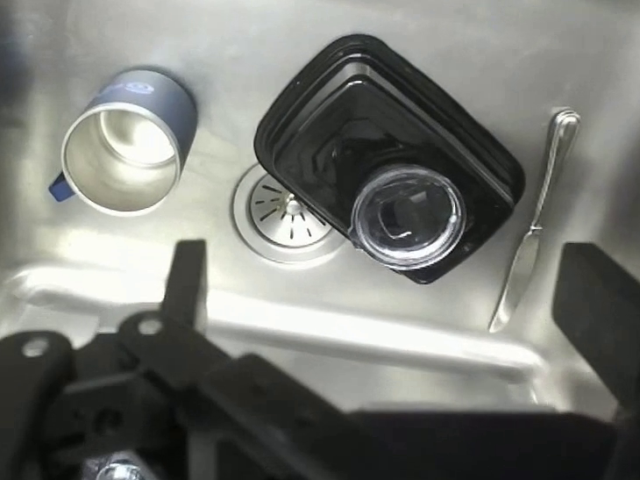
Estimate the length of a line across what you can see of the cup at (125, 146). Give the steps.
True size ~ 12.3 cm
Endpoints: (107, 213), (148, 69)
Size in pixels = sqrt((148 - 107)**2 + (213 - 69)**2) = 150 px
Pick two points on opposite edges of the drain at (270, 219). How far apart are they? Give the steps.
True size ~ 10.0 cm
Endpoints: (236, 190), (315, 258)
Size in pixels = sqrt((315 - 236)**2 + (258 - 190)**2) = 104 px
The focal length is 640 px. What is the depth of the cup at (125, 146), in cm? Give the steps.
Depth = focal length * true size / size in pixels = 640 * 12.3 / 150 = 52.5 cm
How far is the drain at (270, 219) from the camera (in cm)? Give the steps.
Depth = focal length * true size / size in pixels = 640 * 10.0 / 104 = 61.5 cm
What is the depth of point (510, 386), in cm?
60.0
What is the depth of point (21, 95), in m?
0.546
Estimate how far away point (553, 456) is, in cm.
8.6
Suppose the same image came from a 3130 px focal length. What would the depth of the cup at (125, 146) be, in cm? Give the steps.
Depth = focal length * true size / size in pixels = 3130 * 12.3 / 150 = 256.7 cm
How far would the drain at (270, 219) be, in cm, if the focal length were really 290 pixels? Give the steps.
Depth = focal length * true size / size in pixels = 290 * 10.0 / 104 = 27.9 cm
